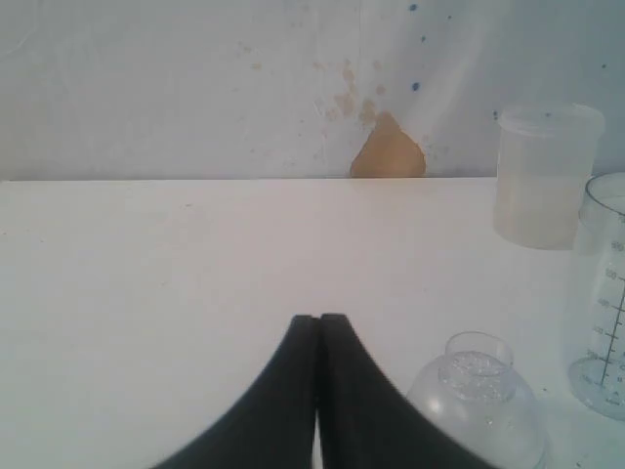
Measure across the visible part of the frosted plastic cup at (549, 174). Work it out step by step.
Physical span ≈ 15.2 cm
Edge pixels: (545, 248), (553, 104)
Apparent span = √((553 - 545)² + (248 - 104)²) = 144 px
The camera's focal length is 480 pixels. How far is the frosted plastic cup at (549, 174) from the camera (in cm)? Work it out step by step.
Depth = focal length × physical span / apparent span = 480 × 15.2 / 144 = 50.7 cm
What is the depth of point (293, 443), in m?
0.066
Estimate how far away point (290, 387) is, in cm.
8.2
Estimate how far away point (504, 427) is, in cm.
27.4
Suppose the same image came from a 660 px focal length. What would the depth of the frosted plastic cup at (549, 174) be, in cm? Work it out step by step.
Depth = focal length × physical span / apparent span = 660 × 15.2 / 144 = 69.7 cm
